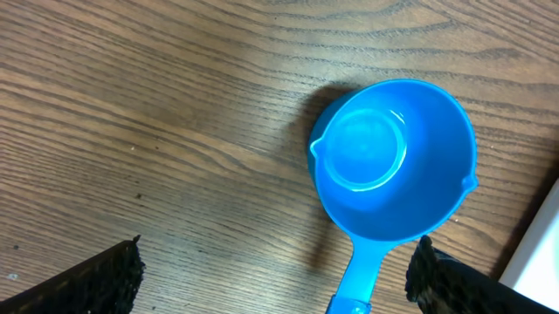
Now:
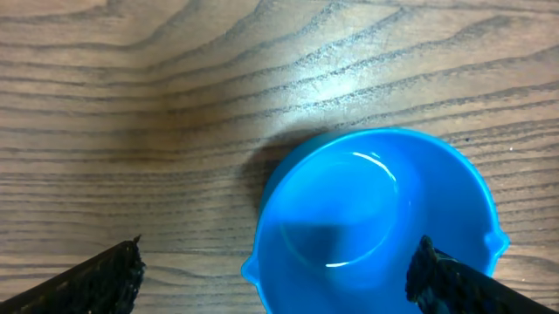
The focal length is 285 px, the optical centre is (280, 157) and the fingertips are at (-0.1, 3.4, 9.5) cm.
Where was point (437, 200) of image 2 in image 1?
[433, 151]
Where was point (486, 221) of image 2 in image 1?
[467, 168]
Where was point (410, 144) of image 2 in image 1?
[426, 97]
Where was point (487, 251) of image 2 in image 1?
[462, 188]
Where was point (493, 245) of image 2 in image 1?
[466, 185]
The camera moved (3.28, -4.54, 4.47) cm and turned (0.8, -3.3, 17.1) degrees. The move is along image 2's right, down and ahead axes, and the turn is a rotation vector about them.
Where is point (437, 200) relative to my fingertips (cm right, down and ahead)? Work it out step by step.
Match in image 1: (433, 151)
Lens distortion: small
With the camera's turn undone = (433, 151) rotated by (-0.8, 3.3, -17.1) degrees = (446, 106)
Parallax in y = 106 - 200 = -94 px
Pixels from centre = 106 - 157 = -51 px
Depth = (focal length · move down - pixels from centre · move ahead) / parallax = (285 · (-4.54) - (-51) · 4.47) / (-94) = (-1293.9 - (-227.97)) / (-94) = -1065.93 / (-94) = 11.3 cm
Right of the camera = (x - centre x) · depth / focal length = (437 - 280) · 11.3 / 285 = 6.2 cm
Down from the camera = (y - centre y) · depth / focal length = (200 - 157) · 11.3 / 285 = 1.7 cm
Offset = (right, down, depth) - fingertips = (6.2, 1.7, 11.3) - (-0.1, 3.4, 9.5) = (6.3, -1.7, 1.8) cm
Between the fingers? no
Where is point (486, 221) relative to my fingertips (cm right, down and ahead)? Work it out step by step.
Match in image 1: (467, 168)
Lens distortion: small
With the camera's turn undone = (467, 168) rotated by (-0.8, 3.3, -17.1) degrees = (486, 112)
Parallax in y = 112 - 221 = -109 px
Pixels from centre = 112 - 157 = -45 px
Depth = (focal length · move down - pixels from centre · move ahead) / parallax = (285 · (-4.54) - (-45) · 4.47) / (-109) = (-1293.9 - (-201.15)) / (-109) = -1092.75 / (-109) = 10.0 cm
Right of the camera = (x - centre x) · depth / focal length = (486 - 280) · 10.0 / 285 = 7.2 cm
Down from the camera = (y - centre y) · depth / focal length = (221 - 157) · 10.0 / 285 = 2.2 cm
Offset = (right, down, depth) - fingertips = (7.2, 2.2, 10.0) - (-0.1, 3.4, 9.5) = (7.3, -1.2, 0.5) cm
Between the fingers? no
